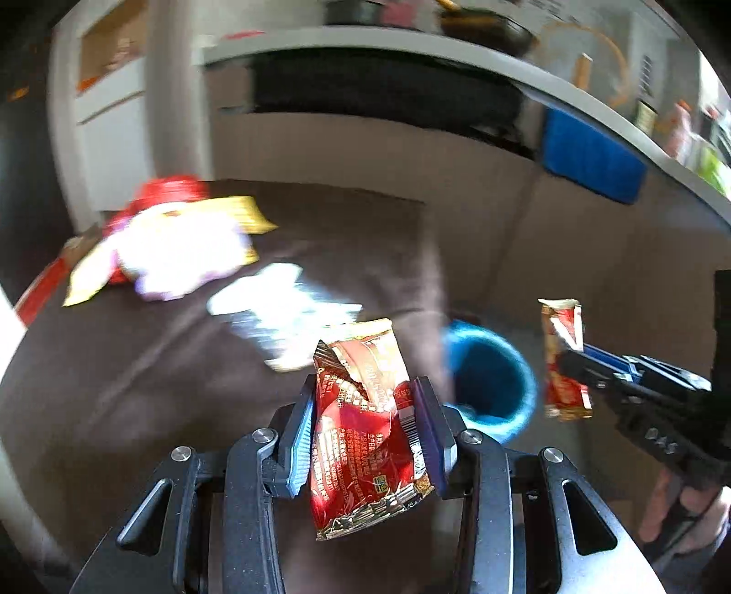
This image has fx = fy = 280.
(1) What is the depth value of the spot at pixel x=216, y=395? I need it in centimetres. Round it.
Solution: ~19 centimetres
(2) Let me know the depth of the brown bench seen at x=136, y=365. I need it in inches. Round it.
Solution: ~7 inches
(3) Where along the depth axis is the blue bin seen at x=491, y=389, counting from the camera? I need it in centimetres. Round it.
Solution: ~58 centimetres
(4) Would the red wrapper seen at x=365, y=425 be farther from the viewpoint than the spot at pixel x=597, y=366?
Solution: No
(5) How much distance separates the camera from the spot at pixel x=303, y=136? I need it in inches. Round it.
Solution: ~25 inches
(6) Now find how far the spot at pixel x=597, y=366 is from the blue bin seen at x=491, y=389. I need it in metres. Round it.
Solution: ~0.49 metres
